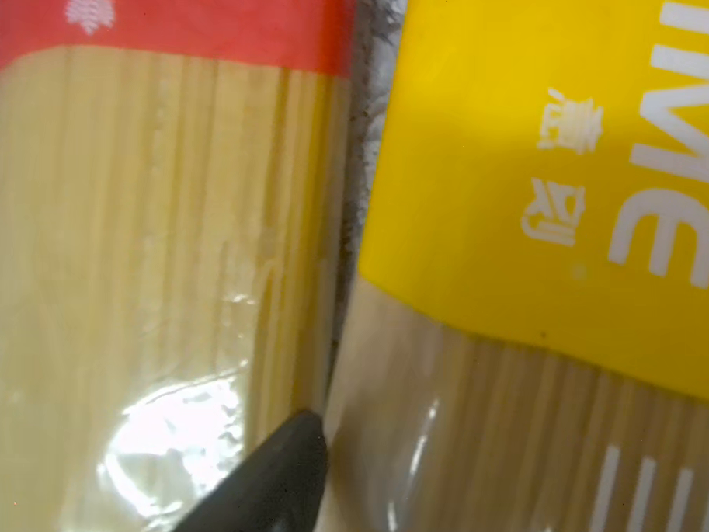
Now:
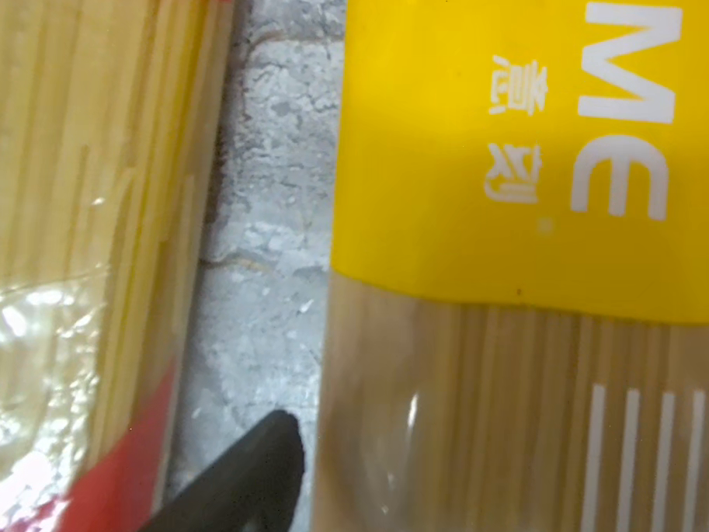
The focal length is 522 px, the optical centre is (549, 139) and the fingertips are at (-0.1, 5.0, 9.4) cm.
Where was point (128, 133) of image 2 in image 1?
[264, 225]
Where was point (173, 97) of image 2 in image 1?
[304, 182]
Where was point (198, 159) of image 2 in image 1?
[327, 241]
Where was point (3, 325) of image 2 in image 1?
[158, 430]
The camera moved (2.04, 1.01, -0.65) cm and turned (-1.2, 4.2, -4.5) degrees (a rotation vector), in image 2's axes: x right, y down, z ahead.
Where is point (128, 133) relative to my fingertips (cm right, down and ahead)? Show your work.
Same point in image 1: (264, 225)
Lens distortion: small
Without the rotation = (264, 225) rotated by (1.2, -4.2, 4.5) degrees = (207, 192)
Disparity in x = 207 - 128 = 79 px
Pixels from centre = 207 - 549 = -342 px
Depth = (focal length * move right - pixels from centre * move ahead) / disparity = (522 * 2.04 - (-342) * (-0.65)) / 79 = (1064.88 - 222.3) / 79 = 842.58 / 79 = 10.7 cm
Right of the camera = (x - centre x) * depth / focal length = (128 - 549) * 10.7 / 522 = -8.6 cm
Down from the camera = (y - centre y) * depth / focal length = (133 - 139) * 10.7 / 522 = -0.1 cm
From the fingertips = (right, down, depth) - fingertips = (-8.6, -0.1, 10.7) - (-0.1, 5.0, 9.4) = (-8.5, -5.1, 1.3) cm
Between the fingers? no
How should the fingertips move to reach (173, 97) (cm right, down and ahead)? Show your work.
Same point in image 1: (304, 182)
Lens distortion: small
Without the rotation = (304, 182) rotated by (1.2, -4.2, 4.5) degrees = (254, 151)
Disparity in x = 254 - 173 = 81 px
Pixels from centre = 254 - 549 = -295 px
Depth = (focal length * move right - pixels from centre * move ahead) / disparity = (522 * 2.04 - (-295) * (-0.65)) / 81 = (1064.88 - 191.75) / 81 = 873.13 / 81 = 10.8 cm
Right of the camera = (x - centre x) * depth / focal length = (173 - 549) * 10.8 / 522 = -7.8 cm
Down from the camera = (y - centre y) * depth / focal length = (97 - 139) * 10.8 / 522 = -0.9 cm
From the fingertips = (right, down, depth) - fingertips = (-7.8, -0.9, 10.8) - (-0.1, 5.0, 9.4) = (-7.7, -5.9, 1.4) cm
Between the fingers? no
